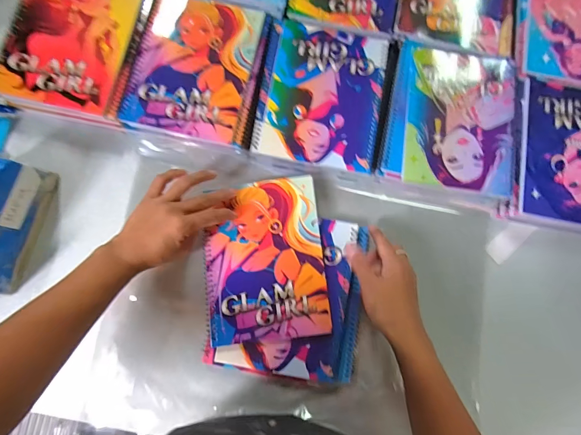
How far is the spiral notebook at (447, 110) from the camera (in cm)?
45.2
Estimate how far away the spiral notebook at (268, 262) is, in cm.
42.1
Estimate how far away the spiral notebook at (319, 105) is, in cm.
45.9
